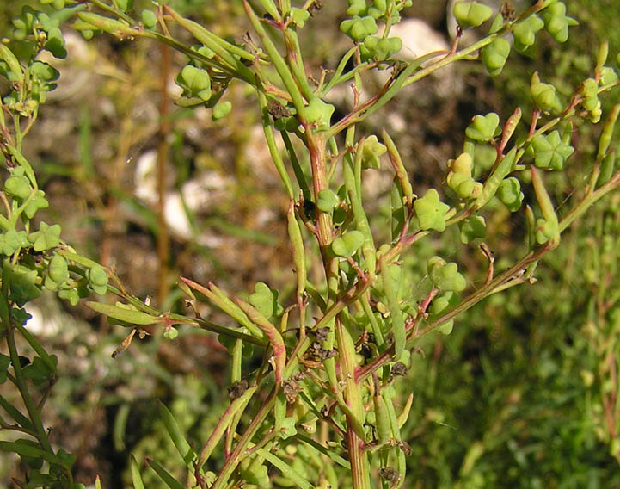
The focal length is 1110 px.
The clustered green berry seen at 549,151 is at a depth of 0.13 meters.
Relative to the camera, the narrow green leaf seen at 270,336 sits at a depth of 0.13 meters.
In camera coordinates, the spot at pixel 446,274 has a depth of 0.13 meters.
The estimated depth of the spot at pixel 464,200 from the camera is 0.13 meters.
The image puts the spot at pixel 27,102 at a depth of 0.15 meters.
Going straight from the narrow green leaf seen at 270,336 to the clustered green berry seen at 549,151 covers 0.04 meters.
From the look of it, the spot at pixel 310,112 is 0.12 meters from the camera.
